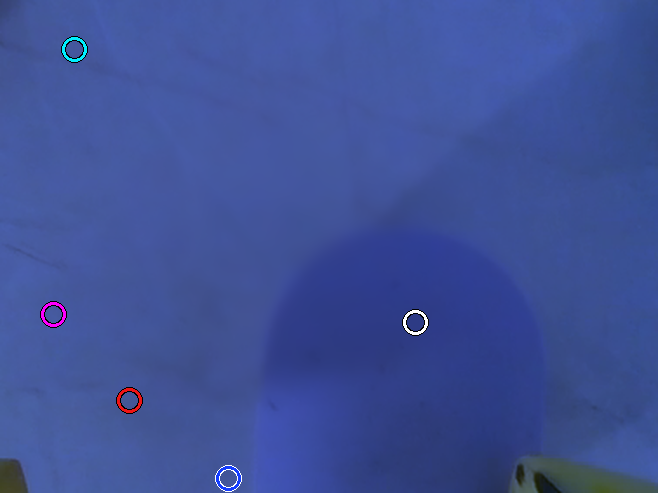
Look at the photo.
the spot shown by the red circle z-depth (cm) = 12
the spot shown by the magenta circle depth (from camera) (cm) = 12
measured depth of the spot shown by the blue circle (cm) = 12
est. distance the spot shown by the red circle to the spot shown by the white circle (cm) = 6
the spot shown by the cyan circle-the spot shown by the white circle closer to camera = spot shown by the white circle
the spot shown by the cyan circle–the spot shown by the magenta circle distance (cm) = 5
